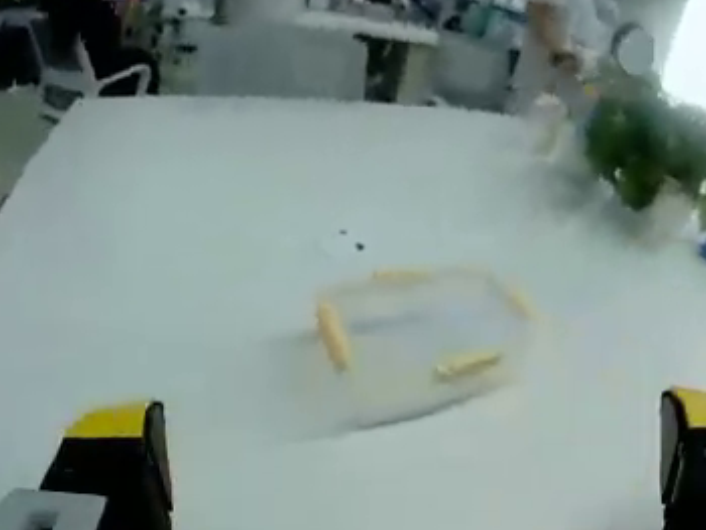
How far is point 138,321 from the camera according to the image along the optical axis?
37.6 cm

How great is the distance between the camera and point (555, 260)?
568 millimetres

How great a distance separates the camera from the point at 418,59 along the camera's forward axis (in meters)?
3.30

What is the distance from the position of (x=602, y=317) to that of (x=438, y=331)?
0.23m

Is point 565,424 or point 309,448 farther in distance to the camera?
point 565,424

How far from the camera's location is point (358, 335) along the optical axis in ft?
1.35

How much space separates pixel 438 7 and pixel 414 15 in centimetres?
35.2

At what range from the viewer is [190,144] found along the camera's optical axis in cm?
69.6

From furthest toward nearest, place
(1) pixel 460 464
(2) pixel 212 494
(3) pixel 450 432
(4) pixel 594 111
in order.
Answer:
(4) pixel 594 111 > (3) pixel 450 432 > (1) pixel 460 464 > (2) pixel 212 494

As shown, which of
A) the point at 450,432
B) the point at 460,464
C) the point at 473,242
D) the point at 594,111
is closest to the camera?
the point at 460,464

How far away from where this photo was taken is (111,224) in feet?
1.57

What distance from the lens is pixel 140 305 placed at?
0.39 metres

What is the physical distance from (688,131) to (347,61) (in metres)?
0.83

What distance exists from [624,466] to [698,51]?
623.2 cm

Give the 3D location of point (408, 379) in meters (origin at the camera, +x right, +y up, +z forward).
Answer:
(0.048, -0.105, 0.379)

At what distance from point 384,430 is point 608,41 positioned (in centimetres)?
165.5

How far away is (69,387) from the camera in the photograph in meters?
0.30

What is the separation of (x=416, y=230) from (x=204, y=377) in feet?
1.16

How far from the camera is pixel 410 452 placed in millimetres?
315

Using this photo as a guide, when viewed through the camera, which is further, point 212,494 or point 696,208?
point 696,208

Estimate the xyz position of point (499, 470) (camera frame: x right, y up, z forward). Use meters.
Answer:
(0.110, -0.171, 0.304)

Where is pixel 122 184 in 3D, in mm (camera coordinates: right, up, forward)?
(-343, 104, 555)

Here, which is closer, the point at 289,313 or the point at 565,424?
the point at 565,424
